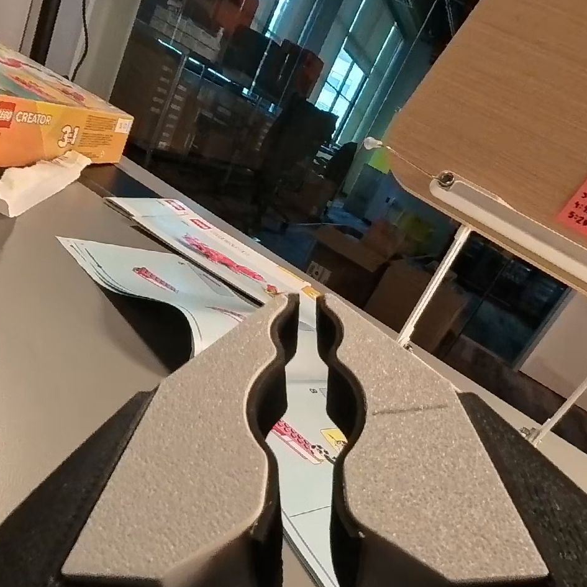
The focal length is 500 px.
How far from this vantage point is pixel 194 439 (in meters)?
0.084

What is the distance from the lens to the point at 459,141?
40.4cm

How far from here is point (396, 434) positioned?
0.274 feet

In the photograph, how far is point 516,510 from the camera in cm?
6.9

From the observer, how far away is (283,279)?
537 mm

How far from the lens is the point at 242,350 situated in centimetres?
10.8

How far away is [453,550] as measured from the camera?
63 millimetres
